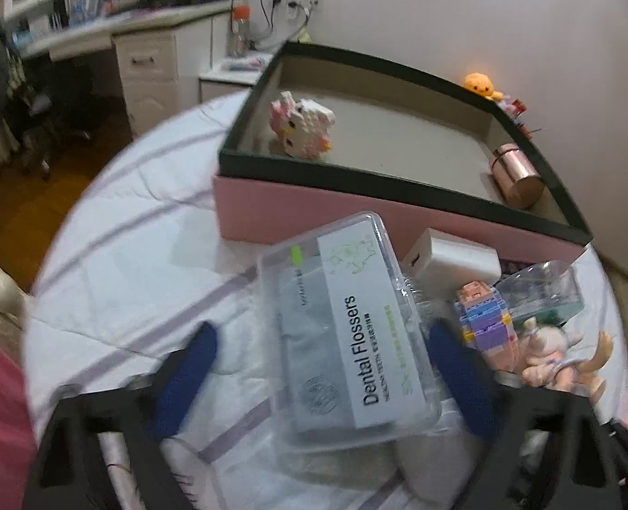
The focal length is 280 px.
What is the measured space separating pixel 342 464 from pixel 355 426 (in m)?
0.040

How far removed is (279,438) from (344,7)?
1.365m

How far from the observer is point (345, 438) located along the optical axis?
8.0 centimetres

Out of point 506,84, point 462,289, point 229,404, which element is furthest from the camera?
point 506,84

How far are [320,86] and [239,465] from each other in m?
0.341

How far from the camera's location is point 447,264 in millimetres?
132

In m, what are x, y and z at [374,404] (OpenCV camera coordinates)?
(0.019, 0.048, 0.080)

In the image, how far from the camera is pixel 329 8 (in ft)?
2.832

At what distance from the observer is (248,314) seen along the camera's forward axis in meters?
0.132

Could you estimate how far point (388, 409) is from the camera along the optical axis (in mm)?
78

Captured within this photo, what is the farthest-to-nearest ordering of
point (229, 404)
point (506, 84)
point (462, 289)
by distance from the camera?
point (506, 84) > point (462, 289) > point (229, 404)

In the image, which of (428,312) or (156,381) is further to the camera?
(428,312)

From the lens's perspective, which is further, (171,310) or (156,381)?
(171,310)

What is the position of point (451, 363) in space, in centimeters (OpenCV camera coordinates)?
(4.9, 3.9, 8.7)

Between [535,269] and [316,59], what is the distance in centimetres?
29.1

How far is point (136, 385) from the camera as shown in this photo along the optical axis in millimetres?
67

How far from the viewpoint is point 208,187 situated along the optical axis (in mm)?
174

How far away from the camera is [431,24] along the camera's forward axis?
81.5cm

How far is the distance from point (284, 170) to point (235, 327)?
2.99 inches

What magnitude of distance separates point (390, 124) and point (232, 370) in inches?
10.53

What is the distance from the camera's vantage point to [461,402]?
0.076 m

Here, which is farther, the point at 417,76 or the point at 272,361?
the point at 417,76

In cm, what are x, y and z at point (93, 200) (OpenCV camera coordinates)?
(-15.6, -3.7, 15.1)
